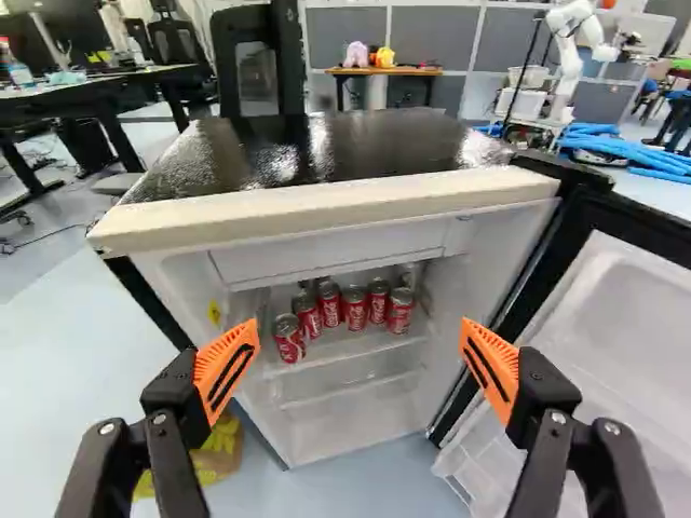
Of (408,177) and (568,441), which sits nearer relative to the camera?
(568,441)

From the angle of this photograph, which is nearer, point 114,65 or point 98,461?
point 98,461

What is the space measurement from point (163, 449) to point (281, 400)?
614mm

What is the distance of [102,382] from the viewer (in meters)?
0.90

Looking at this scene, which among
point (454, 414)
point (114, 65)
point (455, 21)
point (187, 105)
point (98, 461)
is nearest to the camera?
point (98, 461)

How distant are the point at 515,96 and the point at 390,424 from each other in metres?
2.53

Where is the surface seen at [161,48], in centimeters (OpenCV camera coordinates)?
(-132.6, -151.1, 169.8)

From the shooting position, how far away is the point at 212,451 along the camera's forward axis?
674mm

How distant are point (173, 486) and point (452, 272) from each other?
1.574 ft

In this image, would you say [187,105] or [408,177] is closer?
[408,177]

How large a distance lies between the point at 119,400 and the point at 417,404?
3.265ft

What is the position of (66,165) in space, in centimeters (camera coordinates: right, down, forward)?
(-292.8, -105.3, 250.6)

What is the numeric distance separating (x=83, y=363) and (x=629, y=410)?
151.6cm

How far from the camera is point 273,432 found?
21.69 inches

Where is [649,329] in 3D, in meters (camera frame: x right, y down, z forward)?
(0.288, 0.059, 0.245)

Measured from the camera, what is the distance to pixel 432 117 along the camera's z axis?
456 millimetres

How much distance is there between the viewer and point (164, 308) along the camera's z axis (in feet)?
0.84

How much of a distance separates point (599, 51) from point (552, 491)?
290.4 centimetres

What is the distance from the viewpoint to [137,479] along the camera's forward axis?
0.347 feet

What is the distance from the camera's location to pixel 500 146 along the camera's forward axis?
33.8 centimetres

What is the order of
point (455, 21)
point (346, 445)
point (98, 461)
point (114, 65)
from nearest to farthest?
1. point (98, 461)
2. point (346, 445)
3. point (114, 65)
4. point (455, 21)

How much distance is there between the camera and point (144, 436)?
3.99 inches

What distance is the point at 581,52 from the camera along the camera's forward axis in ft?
6.40
